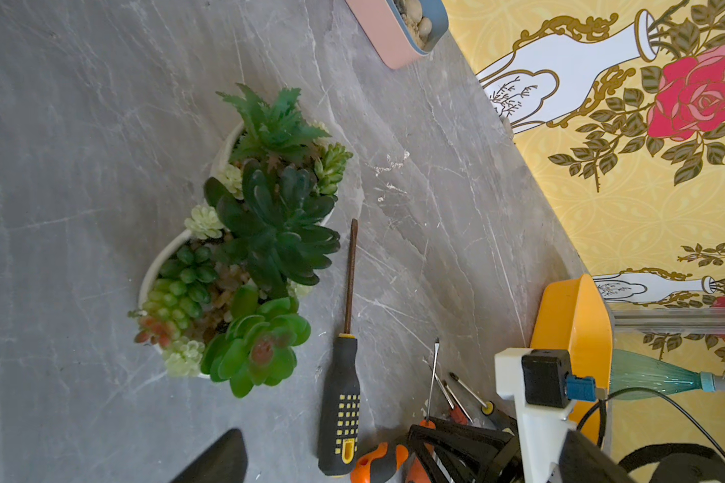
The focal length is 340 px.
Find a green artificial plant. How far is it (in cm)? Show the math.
Position in the image: (251, 357)
Edge pixels: (232, 391), (283, 297)
Size in pixels = sqrt((283 - 232)**2 + (391 - 297)**2) = 107 px
Actual size ~ 5.4 cm
Depth = focal length * actual size / size in pixels = 340 * 5.4 / 107 = 17.2 cm
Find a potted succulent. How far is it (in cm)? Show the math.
Position in the image: (224, 283)
Edge pixels: (198, 375), (303, 117)
Size in pixels = sqrt((303 - 198)**2 + (375 - 117)**2) = 279 px
Actual size ~ 15.7 cm
Depth = focal length * actual size / size in pixels = 340 * 15.7 / 279 = 19.1 cm
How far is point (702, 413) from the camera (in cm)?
72.4
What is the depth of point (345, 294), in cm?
30.0
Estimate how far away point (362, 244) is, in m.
0.32
